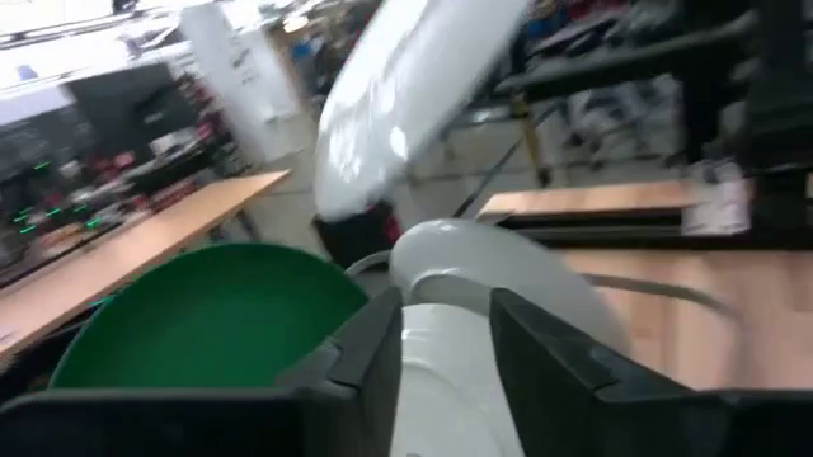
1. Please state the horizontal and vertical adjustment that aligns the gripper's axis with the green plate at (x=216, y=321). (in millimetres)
Left: 168 millimetres; down: 126 millimetres.
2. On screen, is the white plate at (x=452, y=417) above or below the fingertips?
Below.
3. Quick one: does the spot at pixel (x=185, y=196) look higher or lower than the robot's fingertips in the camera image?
Higher.
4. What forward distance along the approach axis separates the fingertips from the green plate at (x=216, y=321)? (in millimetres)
191 millimetres.
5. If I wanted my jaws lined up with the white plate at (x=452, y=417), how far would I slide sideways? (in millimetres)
Right: 15 millimetres.
